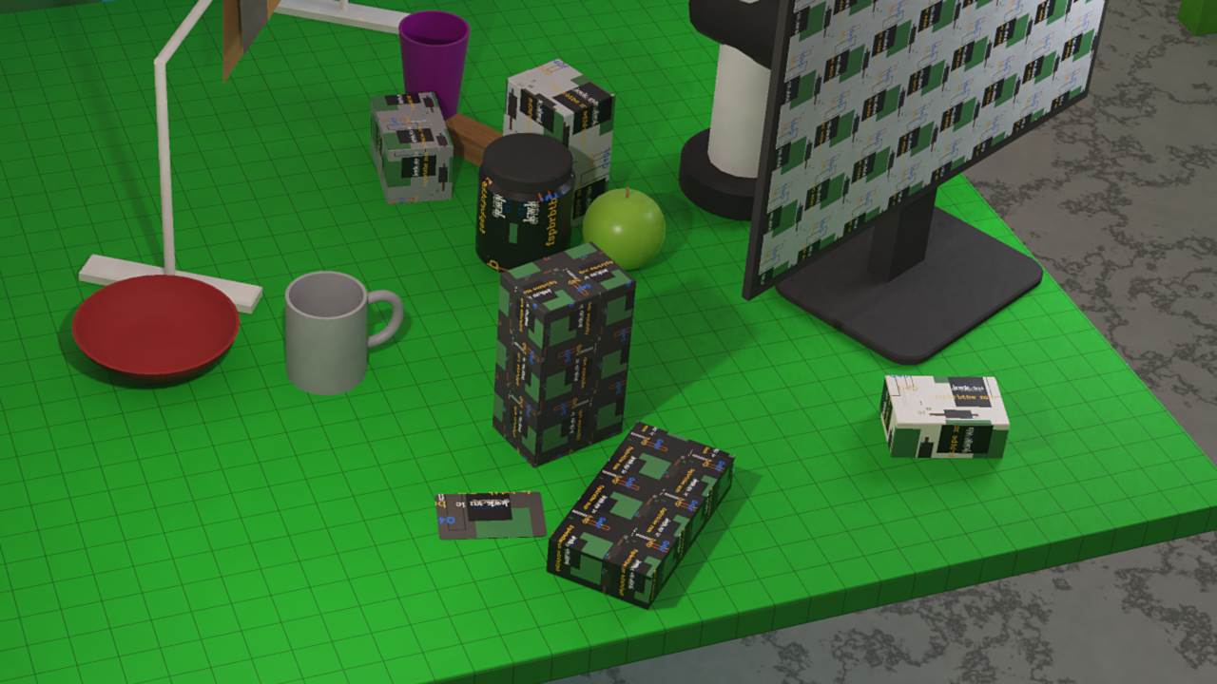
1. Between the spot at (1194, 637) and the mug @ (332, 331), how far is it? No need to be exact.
1.6 m
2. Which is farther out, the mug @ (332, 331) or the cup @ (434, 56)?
Farther: the cup
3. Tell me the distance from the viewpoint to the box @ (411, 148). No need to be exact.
Roughly 2.2 m from the viewpoint.
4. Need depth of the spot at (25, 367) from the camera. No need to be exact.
Around 2.0 m.
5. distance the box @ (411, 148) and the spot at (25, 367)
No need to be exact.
0.4 m or so.
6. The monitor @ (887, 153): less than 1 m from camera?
no
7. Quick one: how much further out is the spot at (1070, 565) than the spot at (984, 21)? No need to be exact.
About 1.2 m further away.
